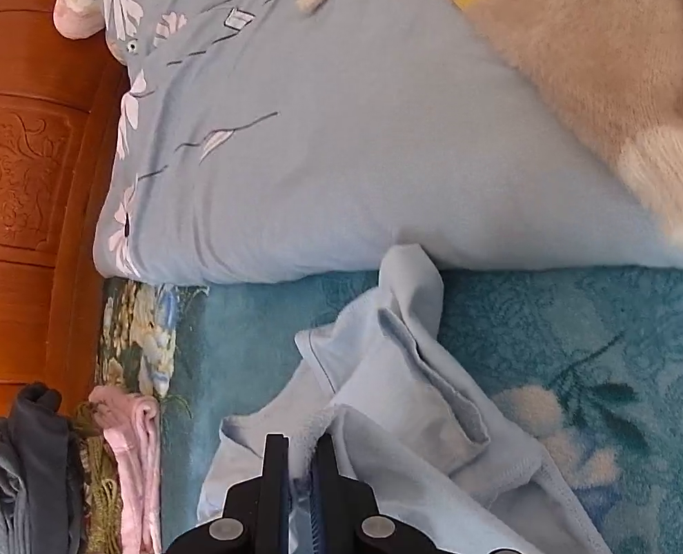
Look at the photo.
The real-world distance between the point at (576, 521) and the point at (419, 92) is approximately 240mm.
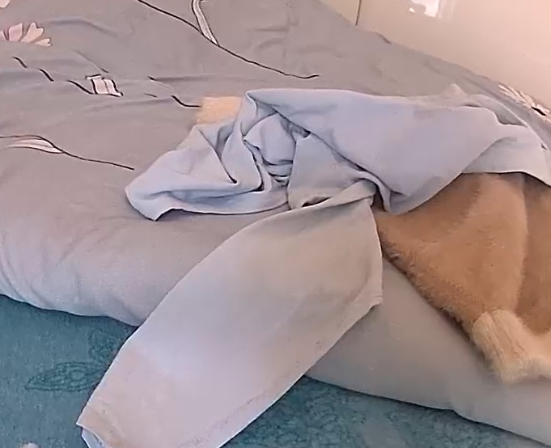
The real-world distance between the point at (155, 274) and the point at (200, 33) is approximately 541mm.
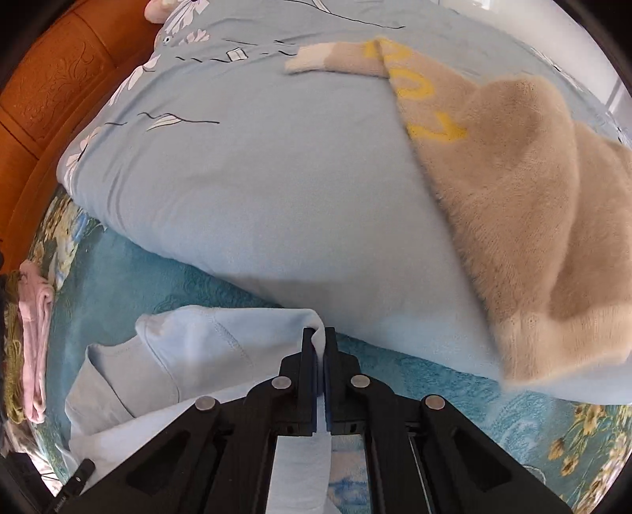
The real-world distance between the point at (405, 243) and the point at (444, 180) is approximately 52mm.
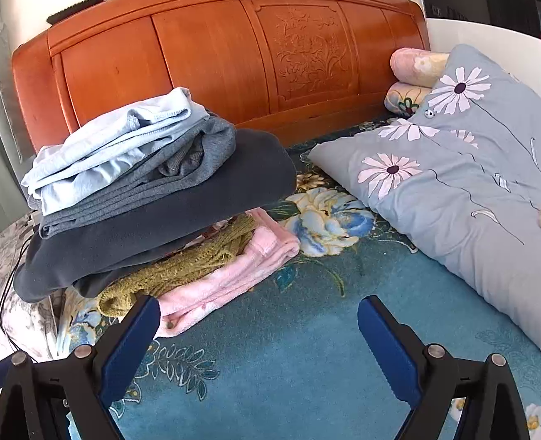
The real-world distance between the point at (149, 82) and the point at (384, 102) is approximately 904mm.
